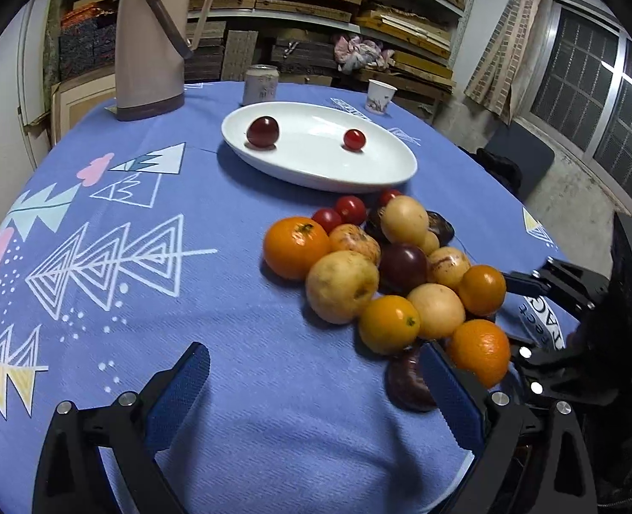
[request] For this image, is the camera closer to the spot at pixel (x=405, y=186) or not, when compared with the dark red plum seen at (x=263, y=131)?
[reply] No.
[request] Which is the more distant of the drink can seen at (x=261, y=84) and the paper cup seen at (x=380, y=96)? Answer in a sentence.
[reply] The paper cup is further away.
[request] Distance of the dark purple fruit seen at (x=406, y=382) from the lens? Tell me briefly.
[reply] 0.129 m or so.
[request] How far does the cherry tomato seen at (x=354, y=140) lie from the point of view of this shot? Tell me briefly.
[reply] Roughly 0.337 m from the viewpoint.
[request] Could you tell me how far apart the cherry tomato seen at (x=354, y=140) and the dark red plum seen at (x=263, y=131) really are? Tell me briefly.
[reply] 0.128 m or so.
[request] What's the 3D distance the paper cup seen at (x=380, y=96) to the dark purple fruit seen at (x=406, y=382)? Tell me briefly.
[reply] roughly 0.638 m
[request] How far off is the spot at pixel (x=477, y=301) from whoever took this picture? Tell me briefly.
[reply] Looks like 0.155 m.
[request] At what distance from the camera does the spot at pixel (x=252, y=339) appear? Tell me briefly.
[reply] 0.149 m from the camera.
